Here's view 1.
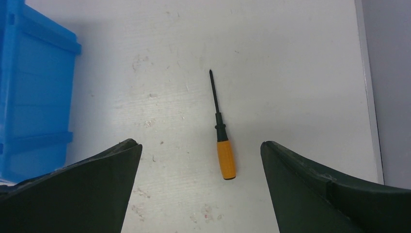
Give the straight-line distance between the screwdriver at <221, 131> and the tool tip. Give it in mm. 162 millimetres
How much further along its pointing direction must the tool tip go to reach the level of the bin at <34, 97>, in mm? 99 millimetres
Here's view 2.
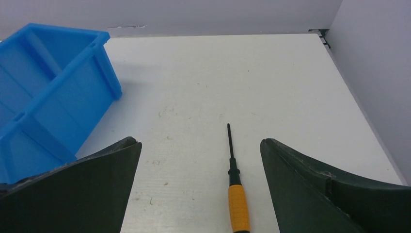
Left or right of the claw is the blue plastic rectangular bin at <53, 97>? Left
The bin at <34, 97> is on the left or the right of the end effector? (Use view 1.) Left
